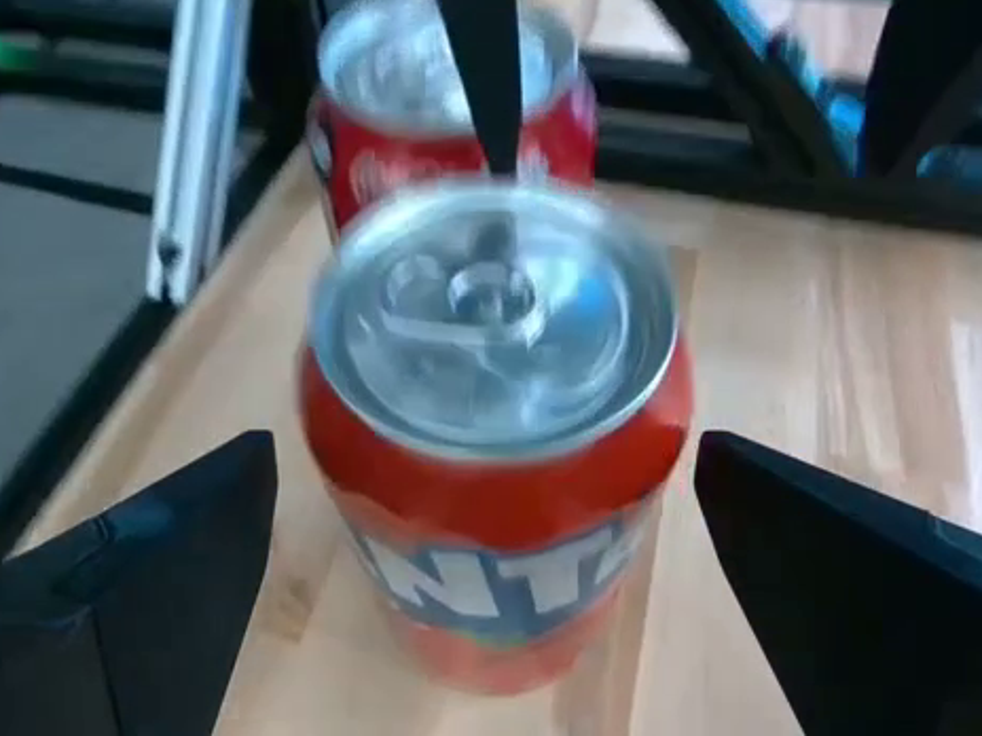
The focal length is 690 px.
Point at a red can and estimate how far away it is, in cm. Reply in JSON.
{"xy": [443, 92], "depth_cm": 13.5}
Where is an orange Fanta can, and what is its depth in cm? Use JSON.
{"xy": [496, 398], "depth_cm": 9.1}
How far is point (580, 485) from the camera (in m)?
0.093
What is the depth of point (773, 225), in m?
0.279
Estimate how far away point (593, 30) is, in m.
0.383
